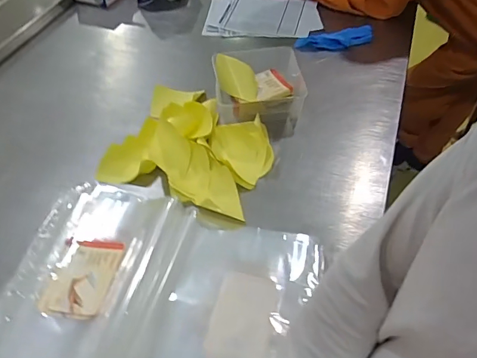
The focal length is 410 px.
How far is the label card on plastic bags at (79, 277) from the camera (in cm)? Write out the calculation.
Edge pixels: (98, 239), (65, 316)
True size ~ 13.4 cm
Apparent size = sqrt((98 - 65)**2 + (316 - 239)**2) = 84 px
Distance = focal length * true size / apparent size = 410 * 13.4 / 84 = 65.4 cm
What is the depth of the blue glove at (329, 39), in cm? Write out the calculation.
Edge pixels: (294, 46), (373, 35)
True size ~ 21.0 cm
Apparent size = sqrt((373 - 294)**2 + (46 - 35)**2) = 80 px
Distance = focal length * true size / apparent size = 410 * 21.0 / 80 = 107.6 cm
